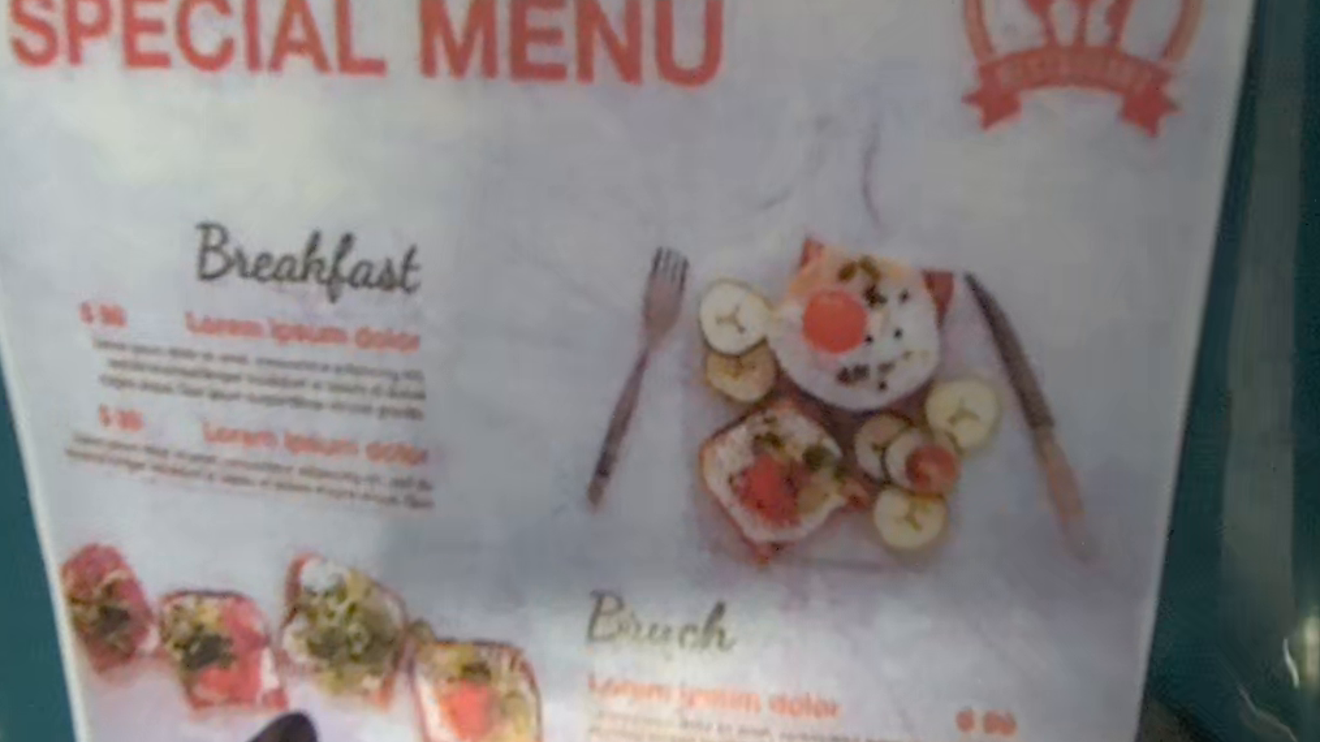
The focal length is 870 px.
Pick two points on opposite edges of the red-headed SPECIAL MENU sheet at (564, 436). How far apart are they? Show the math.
Physical span ~ 13.8 cm
Edges: (20, 436), (1180, 436)
Span in the image = 1180 - 20 = 1160 px
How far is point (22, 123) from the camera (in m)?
0.102
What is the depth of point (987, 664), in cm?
9.4
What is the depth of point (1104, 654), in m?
0.093
